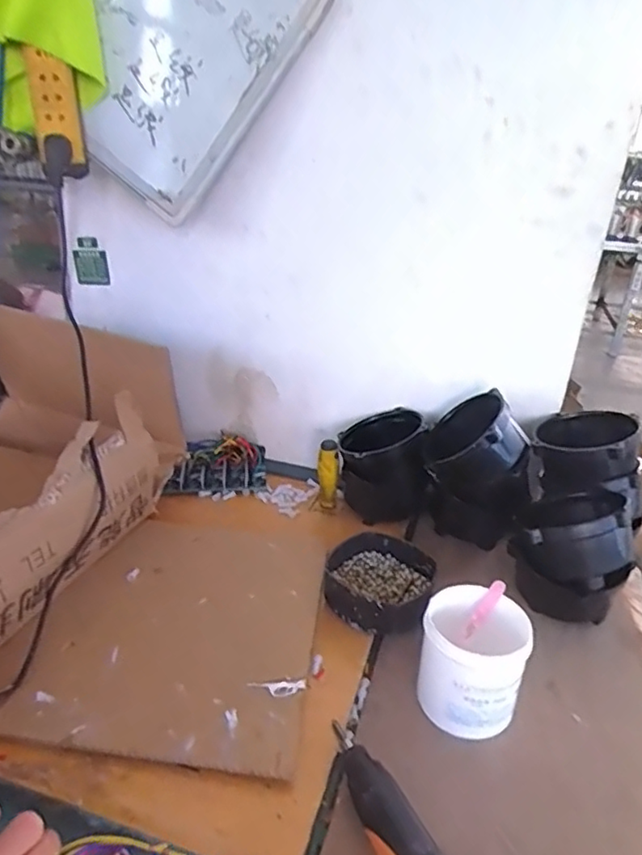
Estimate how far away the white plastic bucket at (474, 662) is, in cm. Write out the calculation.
Endpoints: (474, 585), (474, 740)
Actual size: about 14.8 cm
Apparent size = 740 - 585 = 155 px
Focal length: about 600 px
Distance = focal length * actual size / apparent size = 600 * 14.8 / 155 = 57.3 cm
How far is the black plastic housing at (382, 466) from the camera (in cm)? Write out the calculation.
Endpoints: (383, 412), (382, 523)
Actual size: about 16.0 cm
Apparent size = sqrt((383 - 382)^2 + (523 - 412)^2) = 111 px
Distance = focal length * actual size / apparent size = 600 * 16.0 / 111 = 86.5 cm
